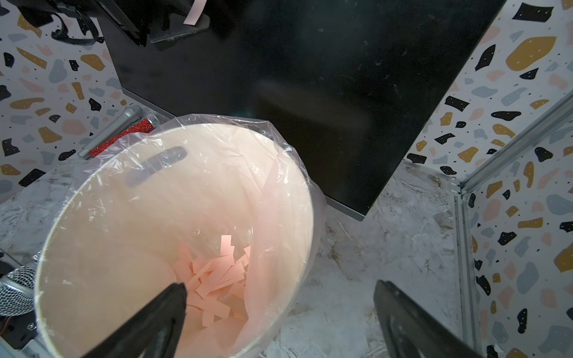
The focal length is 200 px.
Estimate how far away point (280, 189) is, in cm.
25.3
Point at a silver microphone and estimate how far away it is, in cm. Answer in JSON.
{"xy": [132, 113], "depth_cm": 69.0}
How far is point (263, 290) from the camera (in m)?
0.190
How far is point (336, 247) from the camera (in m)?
0.498
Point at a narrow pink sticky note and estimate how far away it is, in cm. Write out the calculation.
Location: (182, 269)
Edges: (177, 261), (190, 279)
Size in the image = √((190 - 177)² + (279 - 261)²) = 22 px
Real size ≈ 3.6 cm
Depth = focal length × real size / size in the image = 200 × 3.6 / 22 = 32.7 cm
